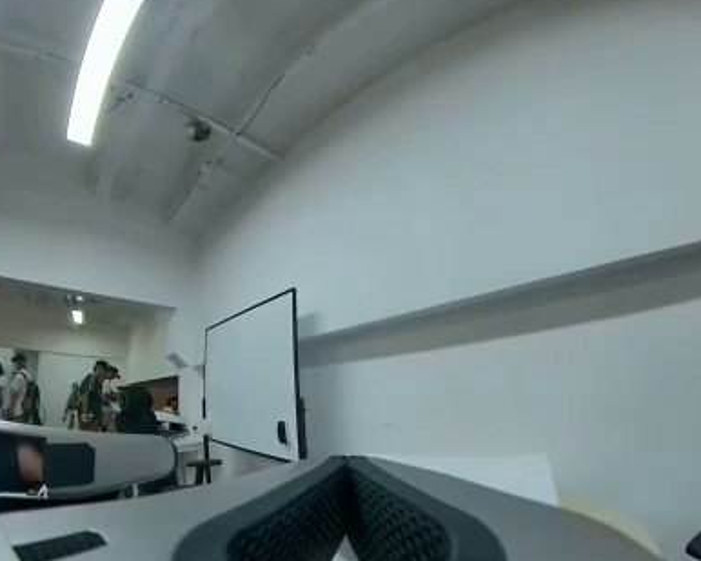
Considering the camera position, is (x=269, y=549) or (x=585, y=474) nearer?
(x=269, y=549)

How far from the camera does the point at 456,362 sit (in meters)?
1.05

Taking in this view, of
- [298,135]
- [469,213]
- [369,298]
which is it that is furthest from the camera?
[298,135]

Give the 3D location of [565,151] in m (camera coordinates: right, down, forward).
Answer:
(0.787, -0.513, 0.842)

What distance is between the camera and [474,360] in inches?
39.24

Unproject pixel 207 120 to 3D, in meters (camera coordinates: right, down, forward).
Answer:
(-1.009, -1.173, 1.773)

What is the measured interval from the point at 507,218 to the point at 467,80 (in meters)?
0.84

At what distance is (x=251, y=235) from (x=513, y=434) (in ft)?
7.33

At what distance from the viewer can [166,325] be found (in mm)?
2919

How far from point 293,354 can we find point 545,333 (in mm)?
1103

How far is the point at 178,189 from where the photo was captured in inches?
103.19

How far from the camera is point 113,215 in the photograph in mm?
2488

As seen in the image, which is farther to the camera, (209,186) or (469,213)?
(209,186)

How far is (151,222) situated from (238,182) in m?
1.26

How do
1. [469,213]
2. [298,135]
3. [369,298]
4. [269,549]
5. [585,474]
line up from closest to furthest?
[269,549], [585,474], [469,213], [369,298], [298,135]

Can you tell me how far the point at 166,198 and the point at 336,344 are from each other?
261.1cm

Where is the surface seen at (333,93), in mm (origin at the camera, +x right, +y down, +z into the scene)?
(-125, -1309, 1784)

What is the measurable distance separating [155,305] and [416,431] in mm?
2964

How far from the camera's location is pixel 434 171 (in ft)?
3.98

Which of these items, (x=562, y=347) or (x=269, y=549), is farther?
(x=562, y=347)

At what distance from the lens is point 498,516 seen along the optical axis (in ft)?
0.17

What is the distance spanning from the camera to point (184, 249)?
3.05m

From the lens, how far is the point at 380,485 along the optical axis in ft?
0.24
